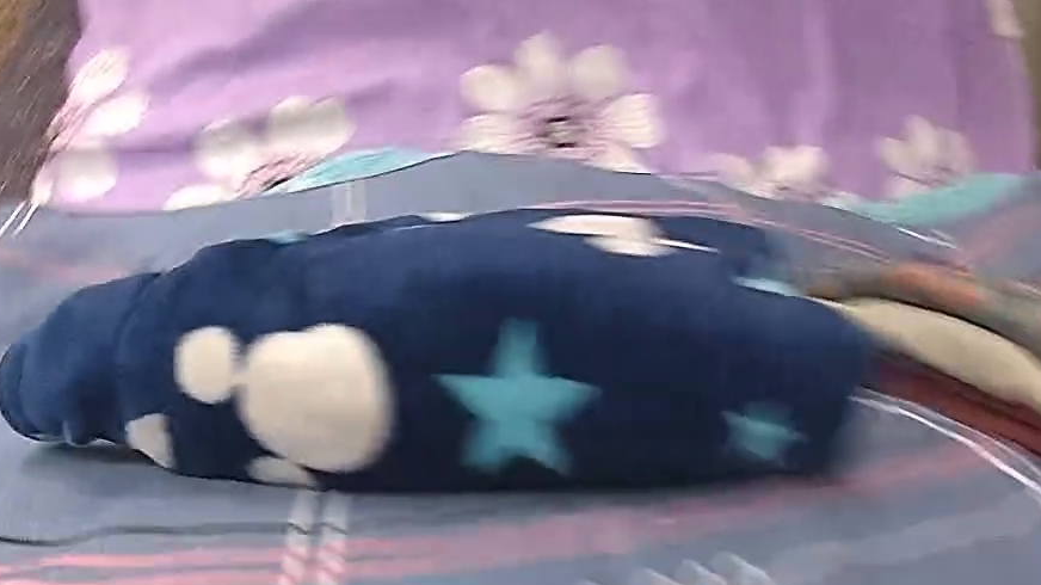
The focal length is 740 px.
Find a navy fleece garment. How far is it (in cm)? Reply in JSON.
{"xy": [509, 348], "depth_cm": 28.0}
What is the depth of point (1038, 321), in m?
0.290
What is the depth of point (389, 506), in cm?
28.5
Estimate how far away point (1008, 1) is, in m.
0.846
